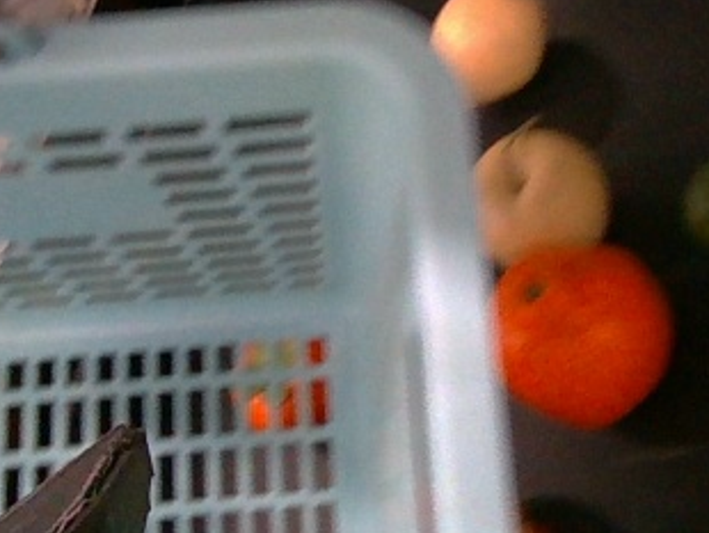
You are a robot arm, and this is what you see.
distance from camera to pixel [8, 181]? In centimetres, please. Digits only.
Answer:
30.2
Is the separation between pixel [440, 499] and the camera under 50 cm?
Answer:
yes
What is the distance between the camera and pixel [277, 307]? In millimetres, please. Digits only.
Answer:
417
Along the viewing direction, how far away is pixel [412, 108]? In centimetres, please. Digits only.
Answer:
24.1
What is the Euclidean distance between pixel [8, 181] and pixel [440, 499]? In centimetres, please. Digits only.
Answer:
17.7
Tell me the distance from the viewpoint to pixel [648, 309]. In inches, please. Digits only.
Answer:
17.3
